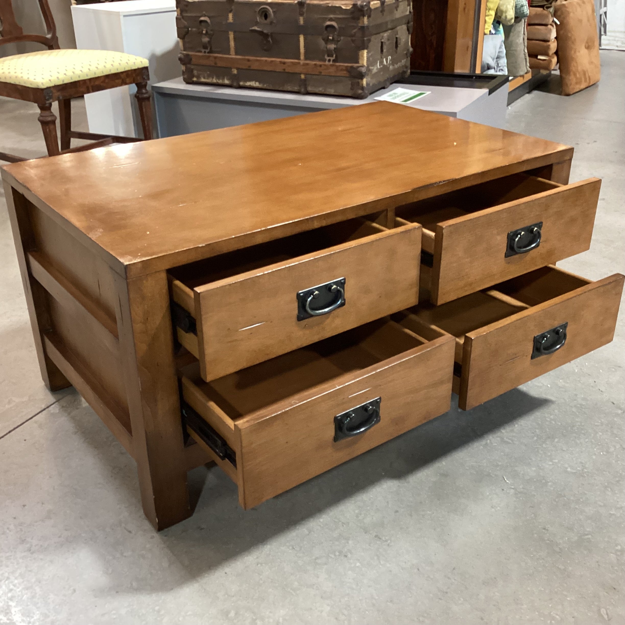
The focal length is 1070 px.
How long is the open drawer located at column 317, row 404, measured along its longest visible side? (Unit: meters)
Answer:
~0.47 meters
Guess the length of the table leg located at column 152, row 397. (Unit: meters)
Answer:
~0.43 meters
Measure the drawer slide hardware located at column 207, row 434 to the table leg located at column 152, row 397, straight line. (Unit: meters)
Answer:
~0.11 meters
